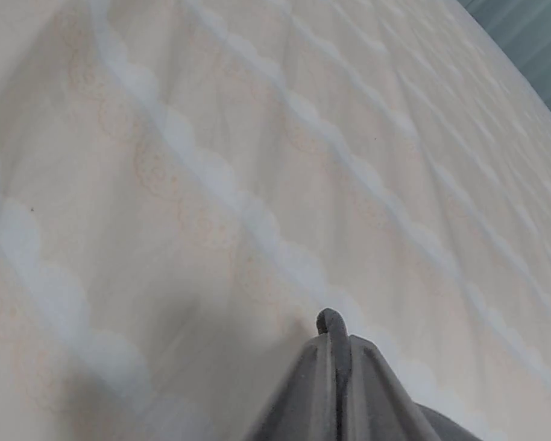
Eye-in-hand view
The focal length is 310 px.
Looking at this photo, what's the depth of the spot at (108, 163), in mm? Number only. 119
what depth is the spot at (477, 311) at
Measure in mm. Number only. 177
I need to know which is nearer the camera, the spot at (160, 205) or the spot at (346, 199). spot at (160, 205)
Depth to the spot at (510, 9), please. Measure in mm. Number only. 810
